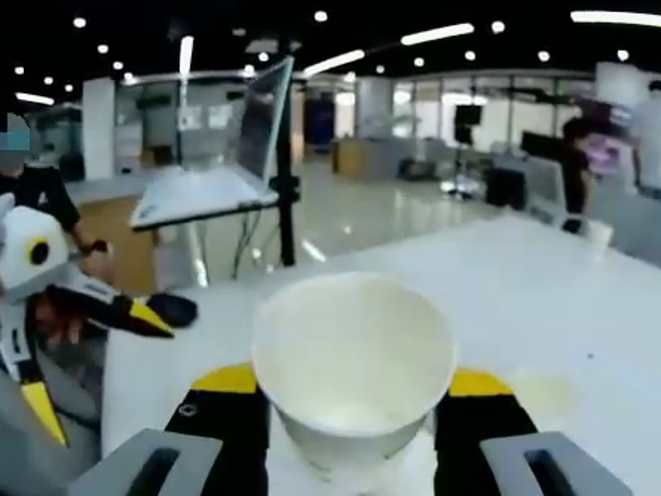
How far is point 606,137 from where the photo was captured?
1.846m

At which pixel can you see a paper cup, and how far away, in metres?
[352,372], 0.129 metres

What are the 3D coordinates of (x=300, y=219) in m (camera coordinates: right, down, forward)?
(-0.348, -0.337, 3.665)

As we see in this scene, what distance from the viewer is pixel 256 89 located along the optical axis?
25.81 inches

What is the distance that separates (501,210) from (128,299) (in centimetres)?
447.8

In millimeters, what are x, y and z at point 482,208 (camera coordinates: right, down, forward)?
(2168, -545, 4117)

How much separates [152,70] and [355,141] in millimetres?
4372

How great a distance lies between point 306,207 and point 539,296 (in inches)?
147.45

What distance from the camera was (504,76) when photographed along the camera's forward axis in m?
4.451

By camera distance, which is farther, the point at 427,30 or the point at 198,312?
the point at 427,30

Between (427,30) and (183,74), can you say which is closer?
(427,30)

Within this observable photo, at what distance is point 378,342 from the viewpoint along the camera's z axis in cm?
12.1

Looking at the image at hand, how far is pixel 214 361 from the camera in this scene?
1.208 feet

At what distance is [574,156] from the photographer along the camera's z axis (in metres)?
1.630

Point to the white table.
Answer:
(630,342)

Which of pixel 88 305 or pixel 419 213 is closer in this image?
pixel 88 305

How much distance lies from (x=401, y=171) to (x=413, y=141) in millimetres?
598

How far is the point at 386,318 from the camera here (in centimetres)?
11.8

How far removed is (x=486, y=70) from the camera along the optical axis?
459.7 centimetres
